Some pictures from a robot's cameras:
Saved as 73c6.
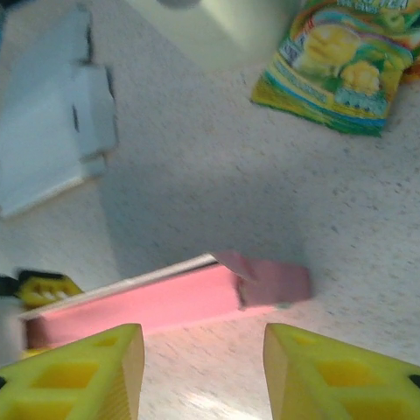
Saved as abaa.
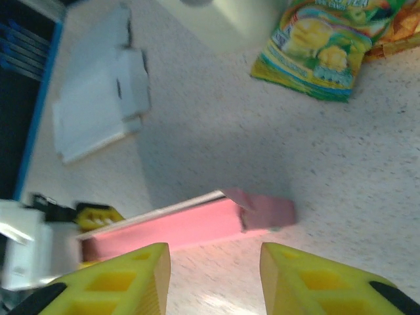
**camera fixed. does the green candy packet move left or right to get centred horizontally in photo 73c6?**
Left

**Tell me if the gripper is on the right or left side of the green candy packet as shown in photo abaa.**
Left

